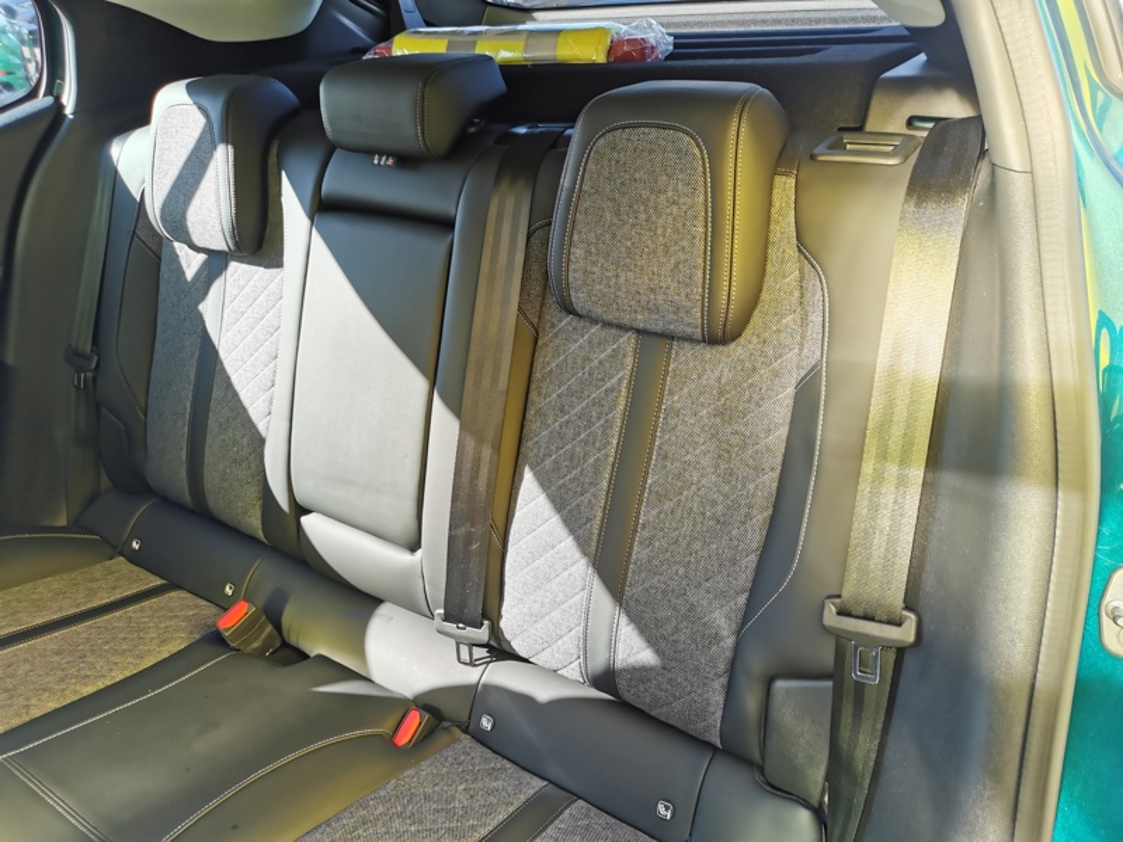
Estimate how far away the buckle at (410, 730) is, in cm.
89.8
